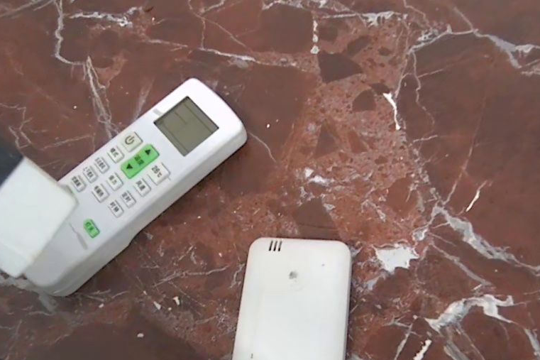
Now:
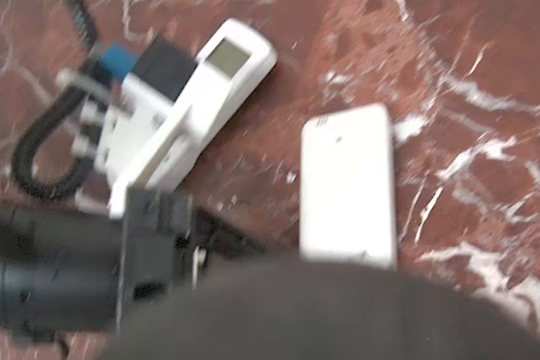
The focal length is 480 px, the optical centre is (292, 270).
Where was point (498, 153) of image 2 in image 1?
[495, 311]
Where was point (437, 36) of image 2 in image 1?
[432, 158]
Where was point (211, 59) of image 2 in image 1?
[163, 122]
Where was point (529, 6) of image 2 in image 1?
[530, 151]
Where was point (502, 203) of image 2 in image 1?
out of view
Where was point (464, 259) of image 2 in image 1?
out of view
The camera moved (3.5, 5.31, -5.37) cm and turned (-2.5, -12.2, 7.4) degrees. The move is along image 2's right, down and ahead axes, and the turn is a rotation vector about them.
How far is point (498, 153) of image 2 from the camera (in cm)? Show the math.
Same point in image 1: (495, 311)
Lens distortion: small, but non-square pixels can throw off triangulation
Depth: about 26.2 cm
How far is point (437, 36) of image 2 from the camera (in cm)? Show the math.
Same point in image 1: (432, 158)
Lens distortion: small, but non-square pixels can throw off triangulation
Depth: about 30.0 cm
